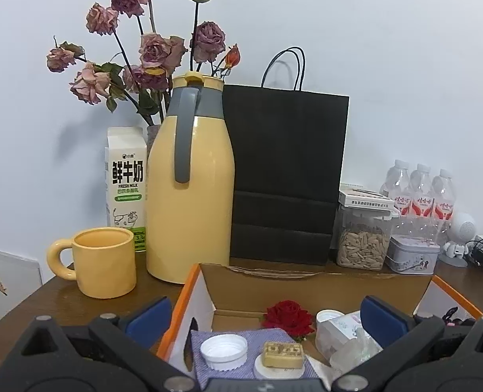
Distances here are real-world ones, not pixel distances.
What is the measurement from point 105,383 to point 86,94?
484 millimetres

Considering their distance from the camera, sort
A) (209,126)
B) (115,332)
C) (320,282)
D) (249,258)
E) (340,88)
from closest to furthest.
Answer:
1. (115,332)
2. (320,282)
3. (209,126)
4. (249,258)
5. (340,88)

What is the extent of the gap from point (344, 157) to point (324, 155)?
13.5 centimetres

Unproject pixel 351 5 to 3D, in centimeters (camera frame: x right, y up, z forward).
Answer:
(24.5, 46.3, 56.2)

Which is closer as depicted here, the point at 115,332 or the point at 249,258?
the point at 115,332

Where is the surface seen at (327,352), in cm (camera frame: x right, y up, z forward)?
(8.8, -16.3, 26.9)

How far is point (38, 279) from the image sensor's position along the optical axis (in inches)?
29.84

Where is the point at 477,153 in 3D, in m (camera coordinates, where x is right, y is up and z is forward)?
(0.608, 0.129, 0.587)

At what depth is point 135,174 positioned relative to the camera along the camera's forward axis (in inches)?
20.13

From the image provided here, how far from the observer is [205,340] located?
0.242 meters

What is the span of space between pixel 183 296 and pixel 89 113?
60.3cm

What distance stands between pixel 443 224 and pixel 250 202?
0.454m

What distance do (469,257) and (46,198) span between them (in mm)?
1161

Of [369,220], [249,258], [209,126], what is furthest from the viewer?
[249,258]

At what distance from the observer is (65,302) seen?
0.338 m

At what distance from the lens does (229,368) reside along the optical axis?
0.700ft

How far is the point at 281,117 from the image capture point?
0.530 m

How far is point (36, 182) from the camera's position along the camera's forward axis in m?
0.708

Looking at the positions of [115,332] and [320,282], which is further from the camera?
[320,282]

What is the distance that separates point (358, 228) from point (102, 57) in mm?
720

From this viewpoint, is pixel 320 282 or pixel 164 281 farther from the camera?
pixel 164 281

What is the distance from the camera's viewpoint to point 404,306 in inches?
13.82

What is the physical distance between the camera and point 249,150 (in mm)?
547
